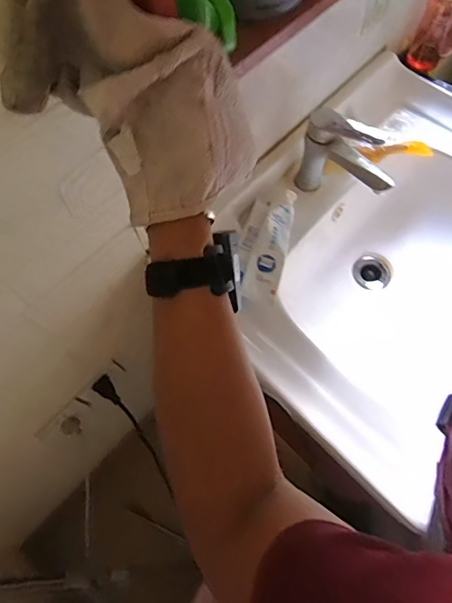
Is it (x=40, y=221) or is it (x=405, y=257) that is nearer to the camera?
(x=40, y=221)

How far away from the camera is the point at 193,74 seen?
0.26 meters

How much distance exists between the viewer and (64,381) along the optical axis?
0.78m

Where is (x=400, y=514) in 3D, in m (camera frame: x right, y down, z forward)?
(0.185, 0.218, 0.553)

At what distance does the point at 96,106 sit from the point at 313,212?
2.041ft

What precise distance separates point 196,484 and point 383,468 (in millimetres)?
330

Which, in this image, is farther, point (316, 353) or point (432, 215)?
point (432, 215)

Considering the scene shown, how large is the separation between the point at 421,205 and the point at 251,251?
0.32 metres

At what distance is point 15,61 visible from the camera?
9.79 inches

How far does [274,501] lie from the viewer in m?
0.32

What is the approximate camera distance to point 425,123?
766 millimetres

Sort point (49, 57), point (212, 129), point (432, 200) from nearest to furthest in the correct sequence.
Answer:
point (49, 57), point (212, 129), point (432, 200)

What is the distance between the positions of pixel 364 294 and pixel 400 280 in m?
0.06

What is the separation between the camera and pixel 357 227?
2.618 feet

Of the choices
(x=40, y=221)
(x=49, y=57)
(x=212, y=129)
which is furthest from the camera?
(x=40, y=221)

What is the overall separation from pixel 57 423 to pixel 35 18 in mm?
708

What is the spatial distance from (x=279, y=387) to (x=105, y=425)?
0.41 meters

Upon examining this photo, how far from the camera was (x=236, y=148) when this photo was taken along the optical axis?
0.32 metres

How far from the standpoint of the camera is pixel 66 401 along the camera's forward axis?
807mm

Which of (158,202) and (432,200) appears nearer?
(158,202)

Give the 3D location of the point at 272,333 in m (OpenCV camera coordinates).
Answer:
(0.062, 0.035, 0.644)

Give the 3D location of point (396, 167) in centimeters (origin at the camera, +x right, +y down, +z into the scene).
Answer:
(28.8, -23.1, 75.1)

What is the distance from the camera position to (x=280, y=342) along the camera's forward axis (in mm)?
643
